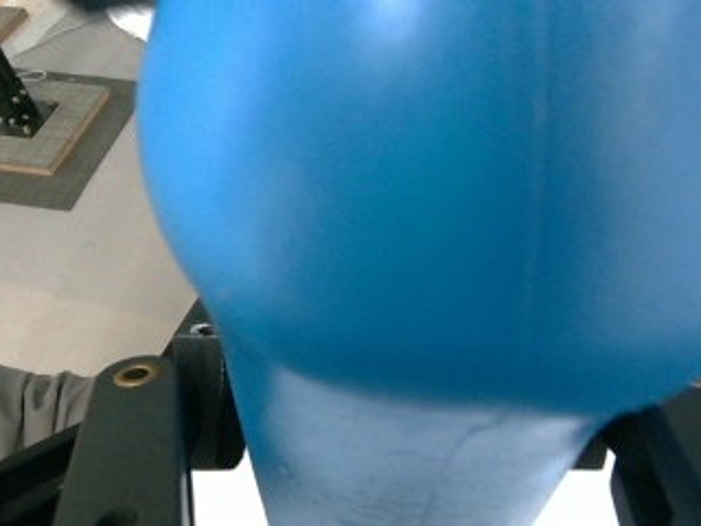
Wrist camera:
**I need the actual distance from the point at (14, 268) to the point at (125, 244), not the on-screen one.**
270 mm

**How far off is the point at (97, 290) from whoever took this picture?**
1120 mm

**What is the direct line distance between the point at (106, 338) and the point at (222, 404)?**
1113 mm

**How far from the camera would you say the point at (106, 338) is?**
1047 mm

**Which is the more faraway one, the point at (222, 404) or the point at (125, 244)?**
The point at (125, 244)

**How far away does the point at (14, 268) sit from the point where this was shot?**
1145 mm

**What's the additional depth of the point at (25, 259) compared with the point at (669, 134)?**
1118 mm

